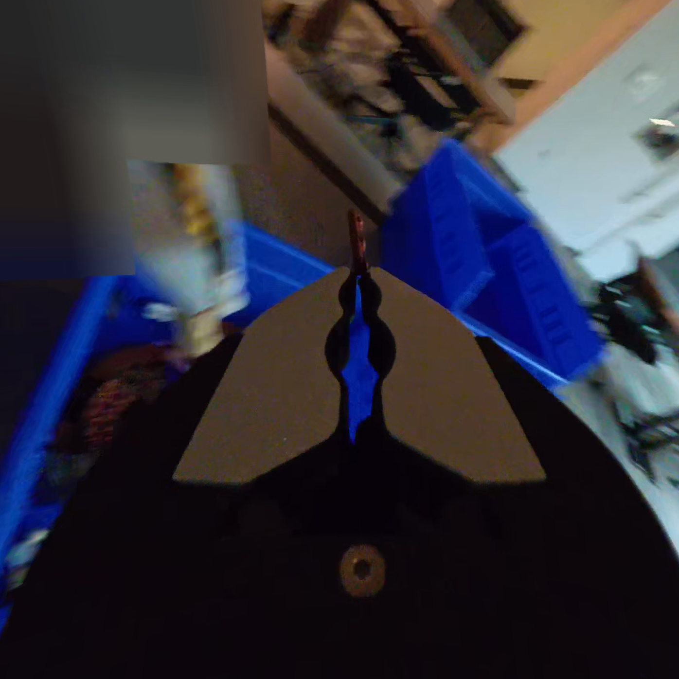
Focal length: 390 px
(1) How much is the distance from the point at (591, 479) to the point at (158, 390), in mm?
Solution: 261
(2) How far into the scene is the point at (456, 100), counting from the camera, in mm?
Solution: 1563
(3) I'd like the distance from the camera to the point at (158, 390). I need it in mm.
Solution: 271
